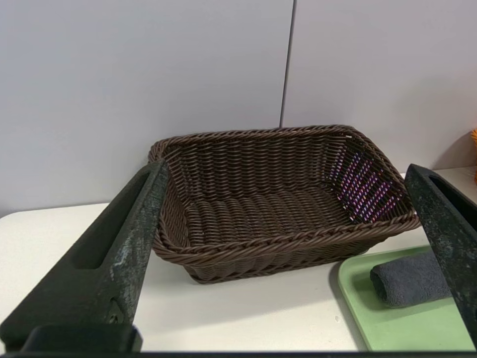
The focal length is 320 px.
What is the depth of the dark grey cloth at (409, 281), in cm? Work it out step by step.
Actual size ≈ 5.0 cm
Opposite edges: (403, 257), (415, 304)
Size in the image = √((415 − 403)² + (304 − 257)²) = 49 px
Depth = focal length × actual size / size in the image = 320 × 5.0 / 49 = 32.7 cm
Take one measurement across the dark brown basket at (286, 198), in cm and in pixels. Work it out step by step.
Actual size ≈ 18.9 cm
Opposite edges: (273, 129), (290, 269)
Size in the image = √((290 − 273)² + (269 − 129)²) = 141 px
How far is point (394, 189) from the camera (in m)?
0.390
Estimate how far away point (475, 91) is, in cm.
49.2
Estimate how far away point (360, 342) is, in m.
0.333
